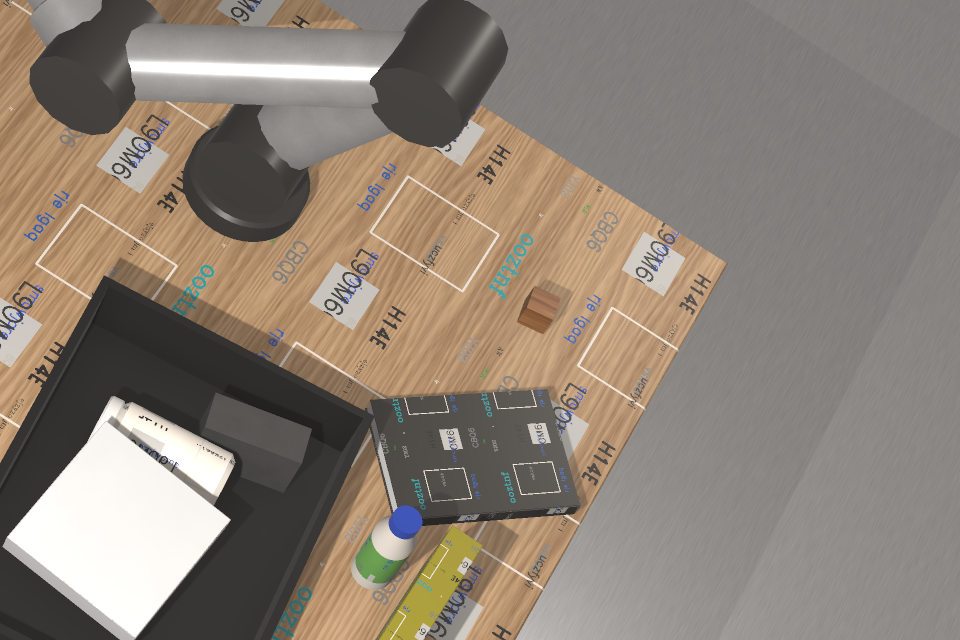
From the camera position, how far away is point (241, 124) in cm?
316.6

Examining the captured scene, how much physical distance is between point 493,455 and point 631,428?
6.98 inches

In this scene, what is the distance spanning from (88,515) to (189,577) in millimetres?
138

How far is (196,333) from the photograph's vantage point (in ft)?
10.147

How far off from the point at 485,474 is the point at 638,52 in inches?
59.94

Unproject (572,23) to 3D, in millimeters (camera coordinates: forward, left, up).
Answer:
(4577, -134, 431)

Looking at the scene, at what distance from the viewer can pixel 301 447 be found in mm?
3075

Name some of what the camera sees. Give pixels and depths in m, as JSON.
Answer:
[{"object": "book", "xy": [473, 456], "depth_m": 3.196}, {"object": "box", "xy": [116, 533], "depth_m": 2.949}]

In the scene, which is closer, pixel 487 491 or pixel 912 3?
pixel 487 491

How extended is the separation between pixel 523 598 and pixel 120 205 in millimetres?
576

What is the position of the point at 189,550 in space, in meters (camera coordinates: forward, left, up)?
(2.962, 0.273, -0.217)

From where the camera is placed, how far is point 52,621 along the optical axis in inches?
116.55

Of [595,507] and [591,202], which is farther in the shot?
[595,507]

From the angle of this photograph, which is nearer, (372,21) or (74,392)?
(74,392)

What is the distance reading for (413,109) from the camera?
9.827ft

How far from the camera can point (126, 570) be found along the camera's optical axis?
294.0 cm

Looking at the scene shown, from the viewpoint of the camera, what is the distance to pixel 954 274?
15.036ft

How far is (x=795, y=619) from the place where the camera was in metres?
4.182
